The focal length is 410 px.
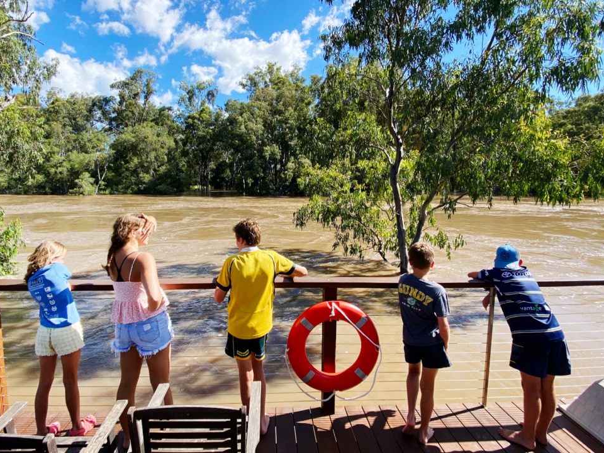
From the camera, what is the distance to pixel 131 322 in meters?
1.98

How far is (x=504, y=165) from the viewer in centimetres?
670

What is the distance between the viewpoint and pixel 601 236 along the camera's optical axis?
56.2 feet

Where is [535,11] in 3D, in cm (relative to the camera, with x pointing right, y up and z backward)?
(344, 318, -629)

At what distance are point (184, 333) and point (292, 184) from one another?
32264 millimetres

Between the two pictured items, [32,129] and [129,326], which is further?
[32,129]

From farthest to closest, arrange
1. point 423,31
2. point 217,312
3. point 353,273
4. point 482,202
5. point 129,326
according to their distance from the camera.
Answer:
point 482,202 → point 353,273 → point 217,312 → point 423,31 → point 129,326

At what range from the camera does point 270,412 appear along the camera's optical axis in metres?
2.49

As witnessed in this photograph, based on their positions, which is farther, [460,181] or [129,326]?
[460,181]

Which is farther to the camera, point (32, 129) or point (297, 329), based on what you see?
point (32, 129)

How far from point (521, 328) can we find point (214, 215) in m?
22.0

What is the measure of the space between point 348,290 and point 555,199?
13.7ft

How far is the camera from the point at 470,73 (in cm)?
659

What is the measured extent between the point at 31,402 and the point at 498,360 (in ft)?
17.6

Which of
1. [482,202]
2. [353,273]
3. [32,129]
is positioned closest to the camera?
[353,273]

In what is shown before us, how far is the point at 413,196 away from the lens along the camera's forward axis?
844cm

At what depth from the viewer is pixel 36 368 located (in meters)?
4.93

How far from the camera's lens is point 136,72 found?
5364 centimetres

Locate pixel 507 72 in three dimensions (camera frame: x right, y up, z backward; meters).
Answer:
(3.13, 2.35, -6.47)

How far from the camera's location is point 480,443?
2309 millimetres

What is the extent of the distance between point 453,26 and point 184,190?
137 ft

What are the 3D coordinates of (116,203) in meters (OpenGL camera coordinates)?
(-14.17, 1.75, -30.43)

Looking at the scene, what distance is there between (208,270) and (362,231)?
4.31 meters
